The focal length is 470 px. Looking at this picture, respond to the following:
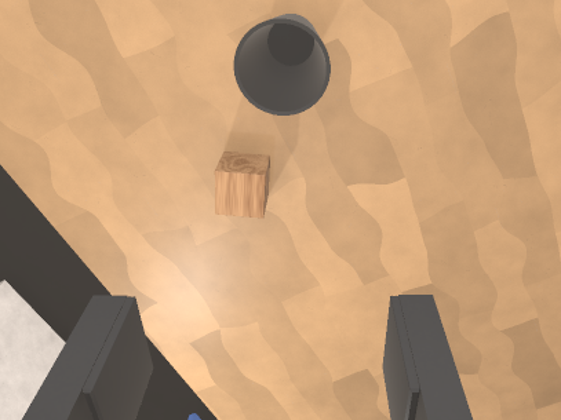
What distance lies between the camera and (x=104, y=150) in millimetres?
478

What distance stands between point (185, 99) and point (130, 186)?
0.380 ft

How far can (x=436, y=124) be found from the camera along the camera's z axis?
1.425ft

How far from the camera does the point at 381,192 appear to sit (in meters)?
0.476

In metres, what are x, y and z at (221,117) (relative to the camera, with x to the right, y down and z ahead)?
(-0.056, -0.089, 0.449)

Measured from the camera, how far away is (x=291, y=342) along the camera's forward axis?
592 millimetres

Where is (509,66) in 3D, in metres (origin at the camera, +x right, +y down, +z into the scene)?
(0.205, -0.129, 0.401)

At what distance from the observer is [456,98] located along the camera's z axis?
42.0cm

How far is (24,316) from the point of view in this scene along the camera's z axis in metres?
1.824

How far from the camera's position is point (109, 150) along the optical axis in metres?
0.477

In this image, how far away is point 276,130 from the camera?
0.451 m

